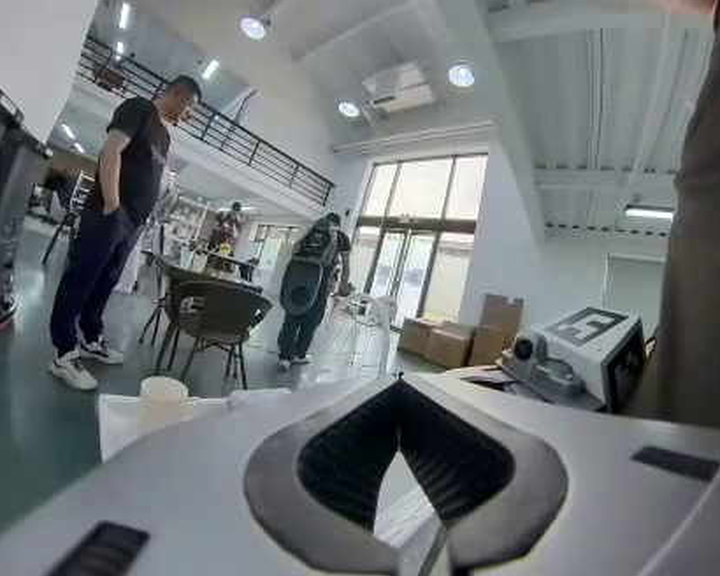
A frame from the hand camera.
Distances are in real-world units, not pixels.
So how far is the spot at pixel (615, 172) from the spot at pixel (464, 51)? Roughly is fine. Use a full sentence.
In the real scene, the spot at pixel (615, 172) and the spot at pixel (464, 51) are separated by 7 ft, point to point.
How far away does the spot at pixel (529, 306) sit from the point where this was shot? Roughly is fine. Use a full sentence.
The camera is separated from the spot at pixel (529, 306) by 12 ft.
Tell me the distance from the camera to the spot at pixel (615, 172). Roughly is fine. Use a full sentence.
From the viewpoint of this photo, the spot at pixel (615, 172) is 6 ft away.
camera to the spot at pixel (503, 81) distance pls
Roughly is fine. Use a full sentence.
Relative to the camera, the spot at pixel (503, 81) sits at a depth of 4 ft.
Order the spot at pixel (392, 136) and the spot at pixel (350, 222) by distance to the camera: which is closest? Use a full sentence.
Of the spot at pixel (392, 136) and the spot at pixel (350, 222), the one in front from the camera's view is the spot at pixel (392, 136).
